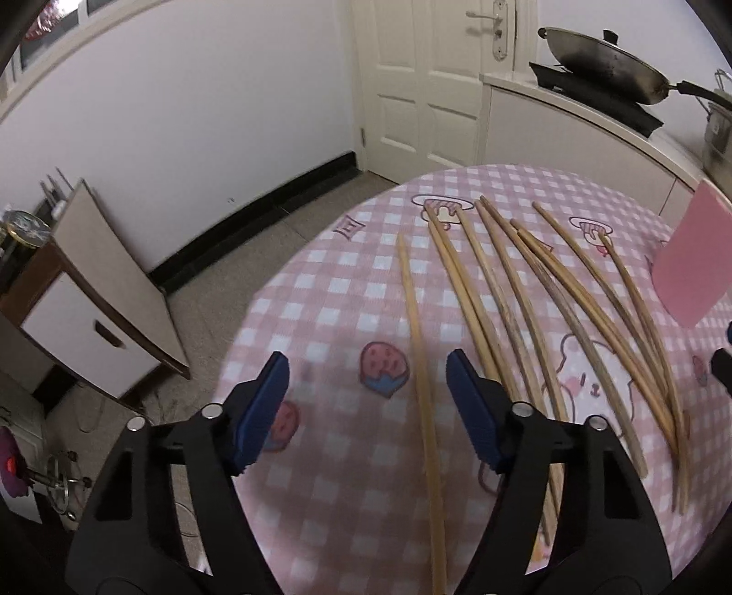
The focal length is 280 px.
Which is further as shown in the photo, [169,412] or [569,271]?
[169,412]

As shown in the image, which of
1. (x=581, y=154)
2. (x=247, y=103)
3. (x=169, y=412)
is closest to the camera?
(x=581, y=154)

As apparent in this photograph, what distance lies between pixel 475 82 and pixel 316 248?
1.04 metres

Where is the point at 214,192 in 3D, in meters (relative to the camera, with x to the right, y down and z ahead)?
(-0.738, -0.434, 1.175)

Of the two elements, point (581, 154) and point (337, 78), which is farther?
point (337, 78)

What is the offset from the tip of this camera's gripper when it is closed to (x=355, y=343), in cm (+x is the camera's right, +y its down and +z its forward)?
(-0.7, -0.1, 2.5)

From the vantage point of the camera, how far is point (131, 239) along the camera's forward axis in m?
0.95

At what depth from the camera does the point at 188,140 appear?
0.93 m

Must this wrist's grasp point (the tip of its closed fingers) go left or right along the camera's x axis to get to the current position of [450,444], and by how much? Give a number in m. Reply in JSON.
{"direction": "right", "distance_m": 0.040}

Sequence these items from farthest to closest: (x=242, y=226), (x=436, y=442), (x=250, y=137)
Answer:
1. (x=242, y=226)
2. (x=250, y=137)
3. (x=436, y=442)

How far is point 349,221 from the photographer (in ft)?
0.74

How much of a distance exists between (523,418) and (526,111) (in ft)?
1.72

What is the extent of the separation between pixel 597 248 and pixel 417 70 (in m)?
1.16

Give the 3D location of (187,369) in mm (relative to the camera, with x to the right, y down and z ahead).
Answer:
(-674, 323, 867)

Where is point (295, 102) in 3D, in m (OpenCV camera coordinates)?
(-0.362, -0.897, 1.173)

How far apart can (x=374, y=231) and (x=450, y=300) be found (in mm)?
80

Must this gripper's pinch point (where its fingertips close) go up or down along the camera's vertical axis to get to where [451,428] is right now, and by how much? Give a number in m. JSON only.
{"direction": "down", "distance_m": 0.036}

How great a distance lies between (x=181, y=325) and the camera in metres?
1.03

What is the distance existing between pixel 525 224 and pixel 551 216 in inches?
1.25

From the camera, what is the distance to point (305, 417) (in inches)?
5.11

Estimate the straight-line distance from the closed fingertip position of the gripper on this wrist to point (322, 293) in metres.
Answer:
0.06

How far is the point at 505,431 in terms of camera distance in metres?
0.07

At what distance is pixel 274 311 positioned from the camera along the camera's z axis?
173mm

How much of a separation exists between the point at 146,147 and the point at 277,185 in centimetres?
74.3

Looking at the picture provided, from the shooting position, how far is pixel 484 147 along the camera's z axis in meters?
0.50

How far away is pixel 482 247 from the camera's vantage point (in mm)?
196

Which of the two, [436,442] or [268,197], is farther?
[268,197]
